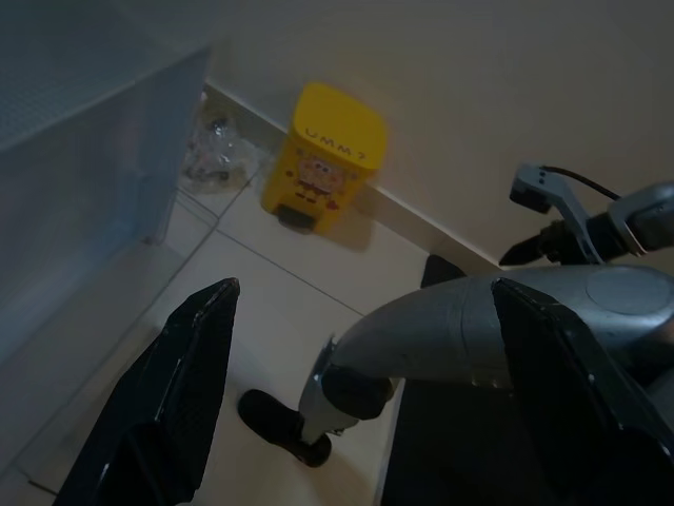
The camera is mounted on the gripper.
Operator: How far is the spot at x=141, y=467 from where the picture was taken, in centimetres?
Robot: About 6.7cm.
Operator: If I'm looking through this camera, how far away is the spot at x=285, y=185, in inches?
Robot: About 39.8in.
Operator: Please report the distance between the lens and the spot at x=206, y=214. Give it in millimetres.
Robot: About 978mm.
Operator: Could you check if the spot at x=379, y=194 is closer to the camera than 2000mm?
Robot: Yep.
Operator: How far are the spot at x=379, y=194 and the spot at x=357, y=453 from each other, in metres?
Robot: About 0.659m.
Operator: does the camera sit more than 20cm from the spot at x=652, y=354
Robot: Yep.
